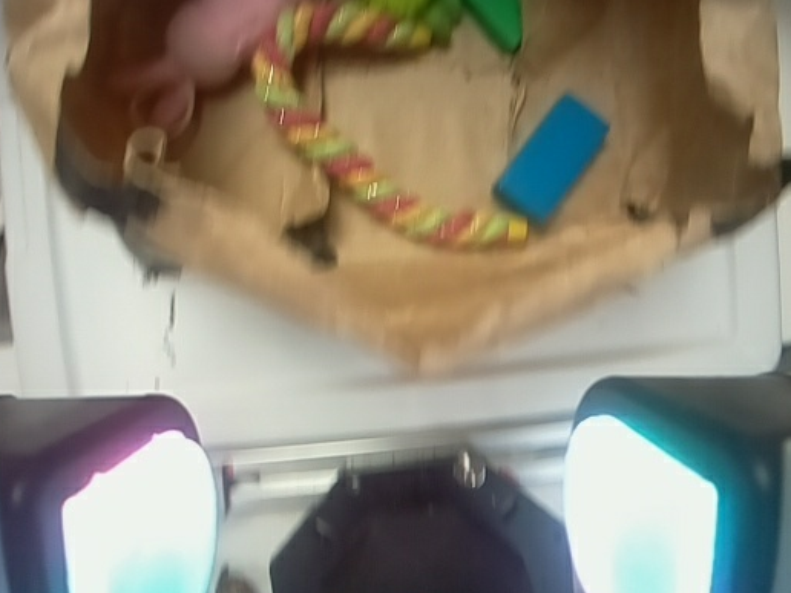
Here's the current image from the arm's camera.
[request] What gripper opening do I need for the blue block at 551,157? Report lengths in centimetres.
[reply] About 3.2 cm.
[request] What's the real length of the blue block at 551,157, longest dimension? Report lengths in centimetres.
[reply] About 6.5 cm.
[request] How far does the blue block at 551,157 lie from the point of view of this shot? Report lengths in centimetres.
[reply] About 25.4 cm.
